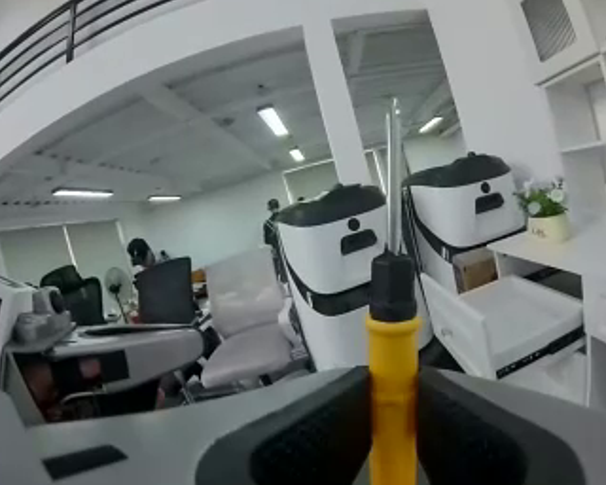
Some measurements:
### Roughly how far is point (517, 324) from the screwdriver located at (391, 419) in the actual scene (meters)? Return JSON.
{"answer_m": 0.70}

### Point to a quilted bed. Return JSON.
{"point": null}

